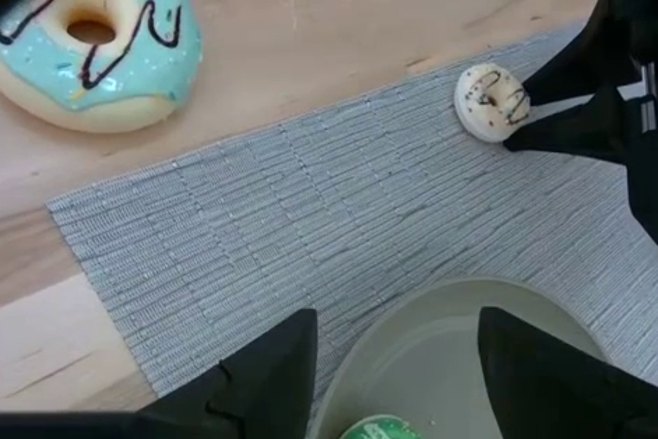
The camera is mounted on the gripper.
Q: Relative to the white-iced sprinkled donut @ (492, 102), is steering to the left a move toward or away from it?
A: Away from
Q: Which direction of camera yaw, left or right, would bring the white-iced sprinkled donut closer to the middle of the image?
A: Right
